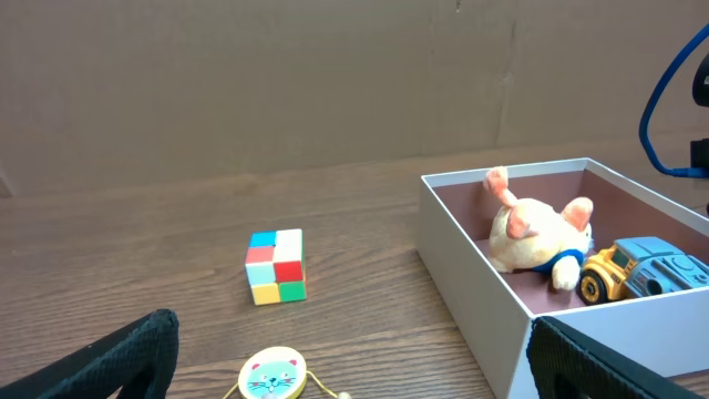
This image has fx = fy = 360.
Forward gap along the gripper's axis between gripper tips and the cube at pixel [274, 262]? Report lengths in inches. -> Something like 7 inches.
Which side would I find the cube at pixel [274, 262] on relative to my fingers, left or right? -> For the cube at pixel [274, 262], it's left.
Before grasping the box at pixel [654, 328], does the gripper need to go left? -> No
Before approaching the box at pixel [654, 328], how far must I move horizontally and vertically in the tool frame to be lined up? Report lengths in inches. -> Go 7 inches right and 4 inches down.
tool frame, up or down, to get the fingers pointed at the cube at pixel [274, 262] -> Shift down.
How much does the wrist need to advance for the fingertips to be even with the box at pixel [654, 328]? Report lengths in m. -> Around 0.09 meters to go.
